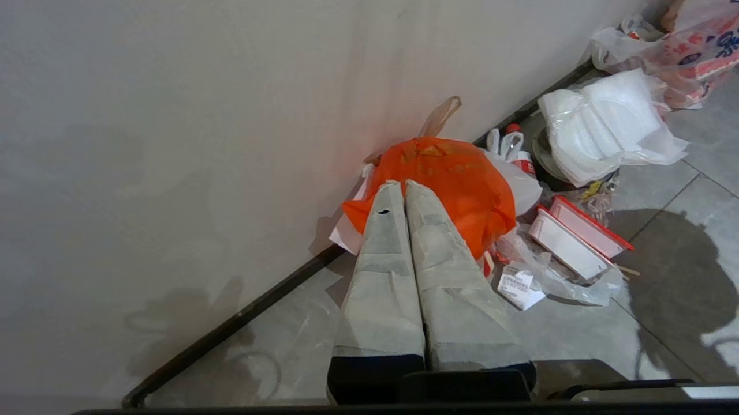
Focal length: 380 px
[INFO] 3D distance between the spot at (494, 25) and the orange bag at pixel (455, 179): 248 mm
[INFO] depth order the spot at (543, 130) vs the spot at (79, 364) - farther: the spot at (543, 130)
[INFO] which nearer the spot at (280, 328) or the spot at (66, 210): the spot at (66, 210)
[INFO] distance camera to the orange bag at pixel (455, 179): 515 mm
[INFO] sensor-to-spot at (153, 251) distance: 432 mm
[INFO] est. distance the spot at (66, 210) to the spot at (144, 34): 174 mm
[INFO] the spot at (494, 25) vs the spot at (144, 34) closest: the spot at (144, 34)
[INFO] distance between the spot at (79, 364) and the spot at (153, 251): 221 mm
